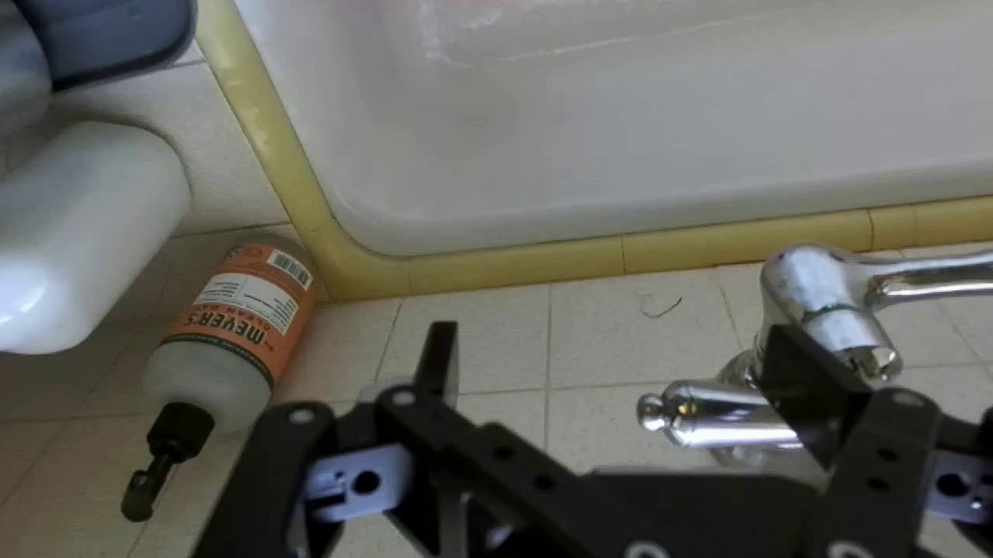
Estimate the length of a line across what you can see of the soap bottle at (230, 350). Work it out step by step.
Real span ≈ 17.1 cm
Opposite edges: (125, 490), (302, 256)
Apparent span = √((302 − 125)² + (490 − 256)²) = 293 px
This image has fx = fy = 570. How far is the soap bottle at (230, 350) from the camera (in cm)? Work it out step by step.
Depth = focal length × real span / apparent span = 570 × 17.1 / 293 = 33.3 cm
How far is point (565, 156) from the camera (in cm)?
41.6
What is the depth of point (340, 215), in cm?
39.6
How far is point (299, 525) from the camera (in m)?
0.082
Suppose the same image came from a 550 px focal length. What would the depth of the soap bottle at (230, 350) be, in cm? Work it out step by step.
Depth = focal length × real span / apparent span = 550 × 17.1 / 293 = 32.1 cm
